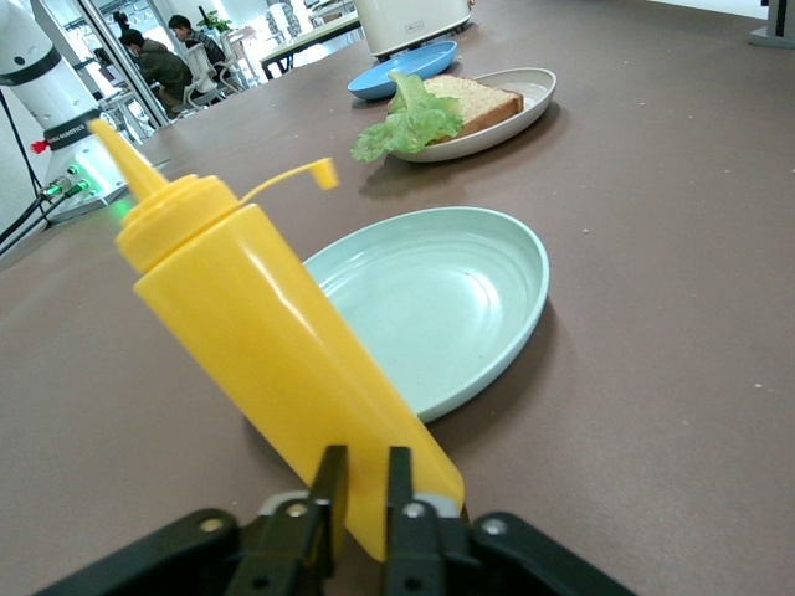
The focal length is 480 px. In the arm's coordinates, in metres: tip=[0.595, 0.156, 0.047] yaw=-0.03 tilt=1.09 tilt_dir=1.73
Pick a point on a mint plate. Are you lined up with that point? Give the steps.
Mint plate: pixel (436, 298)
Going straight down, the gripper lands at: (369, 475)
Offset right in the image ≈ 0.022 m
Offset up in the image ≈ 0.148 m
Image right, in the arm's axes = (cos(yaw), sin(yaw)) = (cos(-0.03), sin(-0.03)) = (1.000, -0.030)
Image up, in the arm's axes = (-sin(yaw), cos(yaw)) = (0.030, 1.000)
Move = offset right * image right + offset up * image up = 0.022 * (1.000, -0.030) + 0.148 * (0.030, 1.000) = (0.026, 0.147) m
New position = tip + move = (0.595, 0.156) + (0.026, 0.147) = (0.621, 0.303) m
Distance to move = sqrt(0.026^2 + 0.147^2) = 0.149 m
Lined up (within 0.02 m)? 0.149 >= 0.02, so no
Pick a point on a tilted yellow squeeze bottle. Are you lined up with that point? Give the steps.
Tilted yellow squeeze bottle: pixel (267, 337)
Going straight down, the gripper lands at: (369, 475)
Offset right in the image ≈ -0.012 m
Offset up in the image ≈ 0.018 m
Image right, in the arm's axes = (cos(yaw), sin(yaw)) = (cos(-0.03), sin(-0.03)) = (1.000, -0.030)
Image up, in the arm's axes = (-sin(yaw), cos(yaw)) = (0.030, 1.000)
Move = offset right * image right + offset up * image up = -0.012 * (1.000, -0.030) + 0.018 * (0.030, 1.000) = (-0.011, 0.018) m
New position = tip + move = (0.595, 0.156) + (-0.011, 0.018) = (0.584, 0.174) m
Distance to move = sqrt((-0.011)^2 + 0.018^2) = 0.021 m
Lined up (within 0.02 m)? 0.021 >= 0.02, so no
